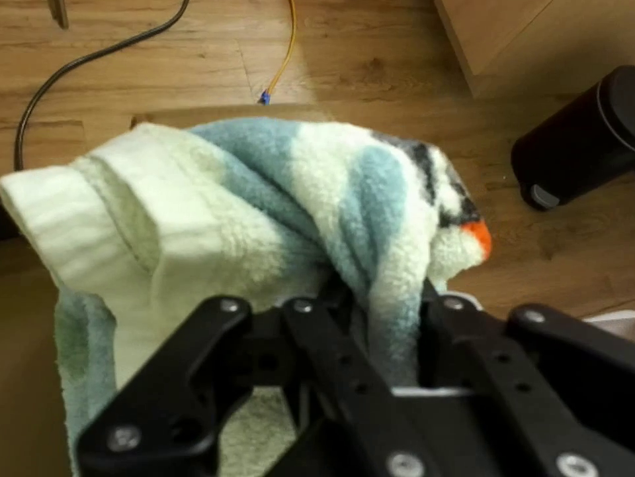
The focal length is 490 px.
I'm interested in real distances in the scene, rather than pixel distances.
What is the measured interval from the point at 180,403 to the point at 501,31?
118.6 cm

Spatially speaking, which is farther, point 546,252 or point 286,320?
point 546,252

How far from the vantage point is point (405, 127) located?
1.17 meters

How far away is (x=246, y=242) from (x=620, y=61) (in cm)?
151.0

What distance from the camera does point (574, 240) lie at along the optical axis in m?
1.24

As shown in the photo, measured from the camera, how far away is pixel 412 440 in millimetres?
78

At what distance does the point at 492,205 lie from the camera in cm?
118.4

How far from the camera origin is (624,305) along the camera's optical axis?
4.003 ft

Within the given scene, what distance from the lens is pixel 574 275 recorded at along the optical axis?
1.20 meters

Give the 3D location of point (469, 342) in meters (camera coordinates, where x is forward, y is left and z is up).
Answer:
(0.110, -0.034, -0.023)

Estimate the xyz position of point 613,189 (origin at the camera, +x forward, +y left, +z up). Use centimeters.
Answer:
(135.6, -79.3, 13.3)

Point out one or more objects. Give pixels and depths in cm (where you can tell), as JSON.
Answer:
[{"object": "towel", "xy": [258, 218]}, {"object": "floor", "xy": [378, 40], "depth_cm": 123.0}]

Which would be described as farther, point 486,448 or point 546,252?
point 546,252

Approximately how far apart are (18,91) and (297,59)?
583 mm

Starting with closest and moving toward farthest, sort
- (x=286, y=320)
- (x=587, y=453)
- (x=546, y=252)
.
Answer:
1. (x=587, y=453)
2. (x=286, y=320)
3. (x=546, y=252)

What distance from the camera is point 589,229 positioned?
1.27m

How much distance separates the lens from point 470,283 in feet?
3.54

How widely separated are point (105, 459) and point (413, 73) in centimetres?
127.1
